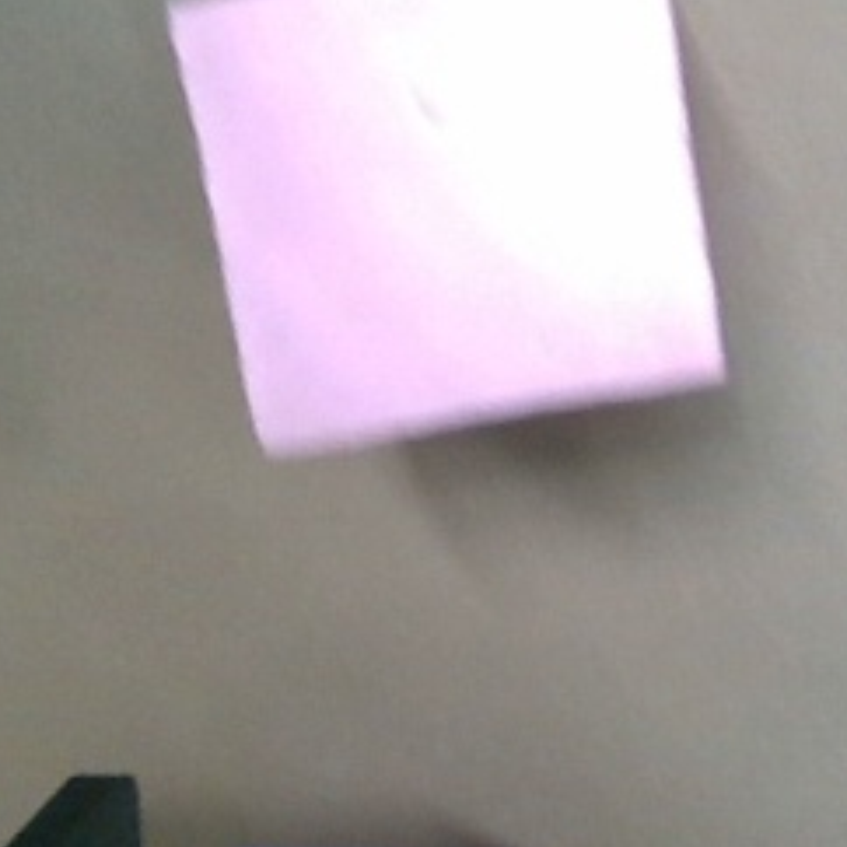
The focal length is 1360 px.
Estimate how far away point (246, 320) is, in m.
0.179
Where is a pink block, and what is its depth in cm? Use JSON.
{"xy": [442, 134], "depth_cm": 17.3}
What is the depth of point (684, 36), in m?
0.227
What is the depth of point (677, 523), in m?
0.240
